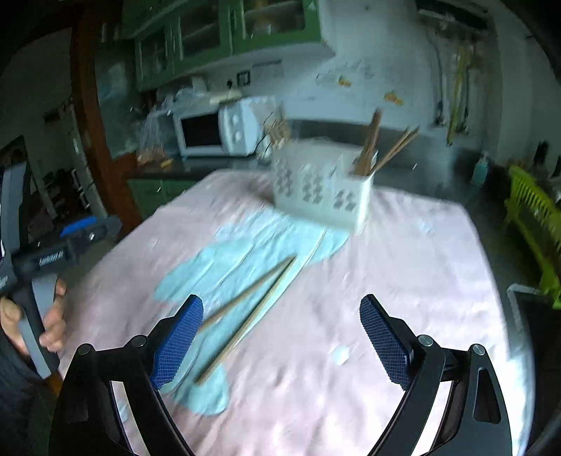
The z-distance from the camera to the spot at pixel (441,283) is 26.8 cm.
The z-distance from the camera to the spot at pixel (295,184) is 39.4 cm.
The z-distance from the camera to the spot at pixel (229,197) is 53.2 cm.
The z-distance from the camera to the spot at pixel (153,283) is 31.6 cm.
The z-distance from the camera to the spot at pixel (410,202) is 46.9 cm.
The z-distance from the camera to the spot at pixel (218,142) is 86.4 cm.
